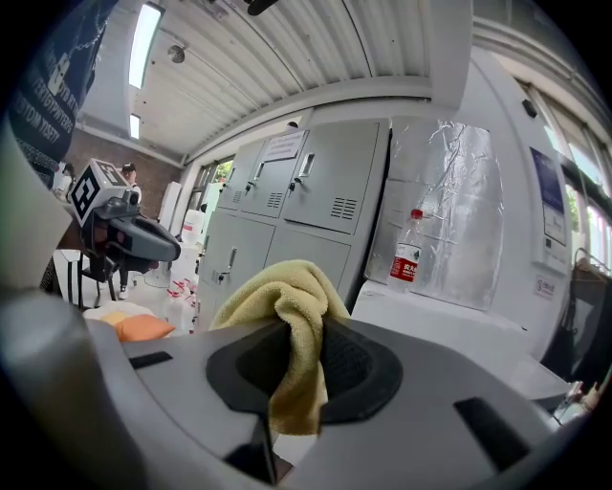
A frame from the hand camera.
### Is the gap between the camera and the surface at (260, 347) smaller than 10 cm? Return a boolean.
true

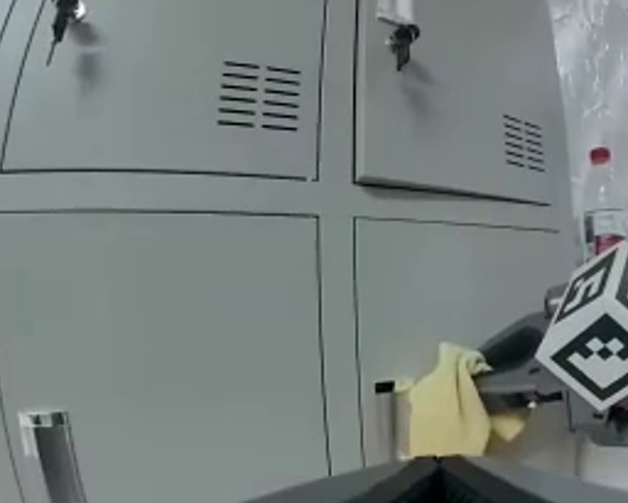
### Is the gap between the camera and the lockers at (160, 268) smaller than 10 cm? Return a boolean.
false

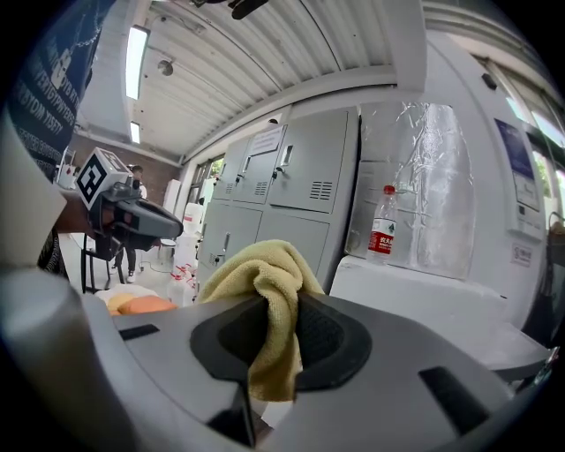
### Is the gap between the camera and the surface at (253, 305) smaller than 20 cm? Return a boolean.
true

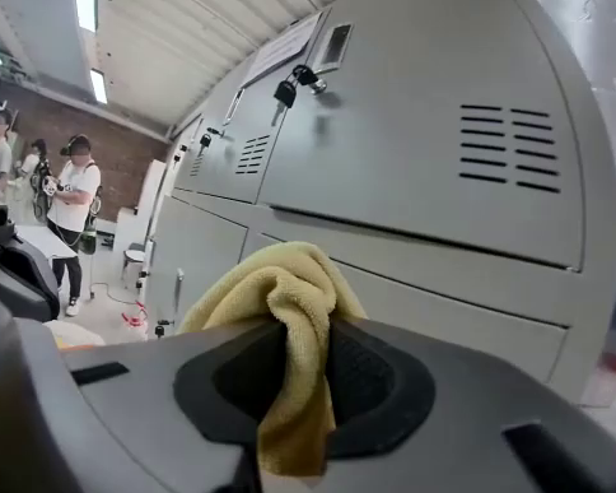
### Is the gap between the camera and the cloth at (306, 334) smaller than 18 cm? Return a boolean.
true

